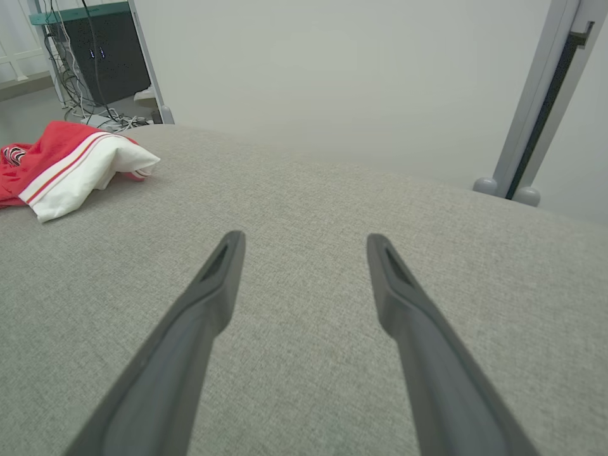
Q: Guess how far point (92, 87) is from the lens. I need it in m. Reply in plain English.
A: 1.807 m, roughly.
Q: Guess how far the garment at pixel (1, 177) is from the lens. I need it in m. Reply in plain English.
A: 0.297 m, roughly.
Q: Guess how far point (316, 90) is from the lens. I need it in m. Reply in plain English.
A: 0.666 m, roughly.
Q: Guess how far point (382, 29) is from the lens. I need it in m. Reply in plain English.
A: 0.528 m, roughly.
